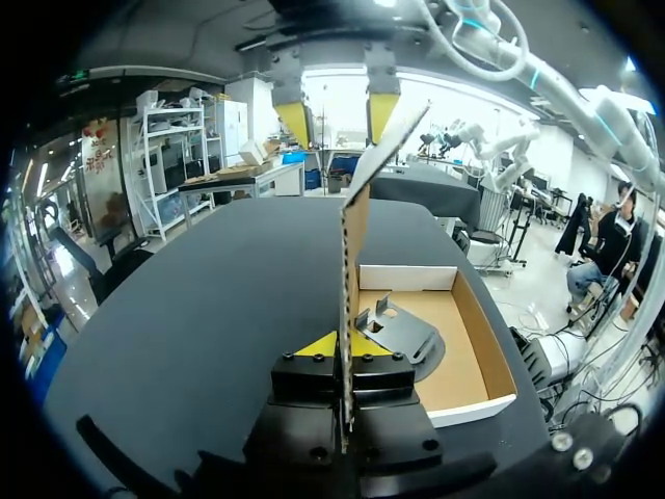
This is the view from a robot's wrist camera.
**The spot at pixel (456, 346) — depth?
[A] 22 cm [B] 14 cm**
[A] 22 cm

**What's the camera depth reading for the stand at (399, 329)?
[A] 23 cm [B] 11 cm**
[A] 23 cm

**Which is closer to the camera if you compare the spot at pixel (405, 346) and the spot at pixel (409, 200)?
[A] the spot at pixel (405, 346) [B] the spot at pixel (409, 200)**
[A] the spot at pixel (405, 346)

